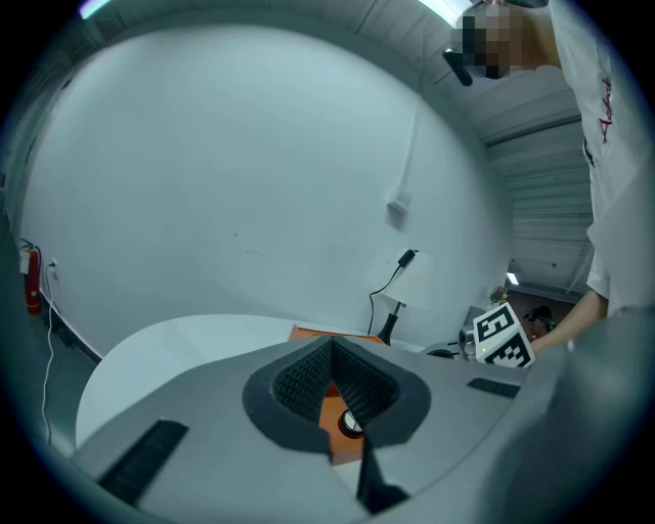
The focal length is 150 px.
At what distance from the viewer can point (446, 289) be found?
0.781 metres

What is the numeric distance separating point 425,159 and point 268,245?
0.857 metres

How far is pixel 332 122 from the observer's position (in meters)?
0.487

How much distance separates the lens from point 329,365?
0.093m

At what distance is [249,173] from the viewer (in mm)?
431

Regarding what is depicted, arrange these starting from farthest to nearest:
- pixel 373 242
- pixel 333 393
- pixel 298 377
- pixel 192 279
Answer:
pixel 373 242
pixel 192 279
pixel 333 393
pixel 298 377

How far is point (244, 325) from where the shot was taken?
0.367 meters

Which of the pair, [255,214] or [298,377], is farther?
[255,214]

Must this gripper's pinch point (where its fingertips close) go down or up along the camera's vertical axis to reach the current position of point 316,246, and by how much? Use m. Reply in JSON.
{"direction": "up", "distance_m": 0.102}

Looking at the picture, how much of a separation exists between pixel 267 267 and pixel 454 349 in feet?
1.670

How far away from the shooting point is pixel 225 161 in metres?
0.401

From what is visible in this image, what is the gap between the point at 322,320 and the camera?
55.9 cm

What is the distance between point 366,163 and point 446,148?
0.671 meters

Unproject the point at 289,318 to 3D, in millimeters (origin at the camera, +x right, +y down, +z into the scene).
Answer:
(-142, 208, 518)

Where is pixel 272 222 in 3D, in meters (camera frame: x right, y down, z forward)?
(-0.181, -0.121, 0.473)

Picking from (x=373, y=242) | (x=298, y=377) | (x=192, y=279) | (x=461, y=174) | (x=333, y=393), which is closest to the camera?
(x=298, y=377)

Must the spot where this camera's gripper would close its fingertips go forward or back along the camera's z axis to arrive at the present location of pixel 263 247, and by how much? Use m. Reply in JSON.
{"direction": "forward", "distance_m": 0.363}

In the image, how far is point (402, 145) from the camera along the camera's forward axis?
593 mm

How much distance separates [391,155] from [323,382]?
0.786 meters

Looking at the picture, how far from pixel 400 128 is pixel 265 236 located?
2.643 feet

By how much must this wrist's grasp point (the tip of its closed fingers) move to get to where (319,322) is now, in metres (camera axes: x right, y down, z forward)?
(-0.043, 0.183, 0.446)

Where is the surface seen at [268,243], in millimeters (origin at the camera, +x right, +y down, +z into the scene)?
(-195, -55, 477)

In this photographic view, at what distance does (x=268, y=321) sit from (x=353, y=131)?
2.537 feet

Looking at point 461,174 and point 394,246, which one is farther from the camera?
point 461,174

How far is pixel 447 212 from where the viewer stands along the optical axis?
72.2 cm

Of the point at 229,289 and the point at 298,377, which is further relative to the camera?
the point at 229,289

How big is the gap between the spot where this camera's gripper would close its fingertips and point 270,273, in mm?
427
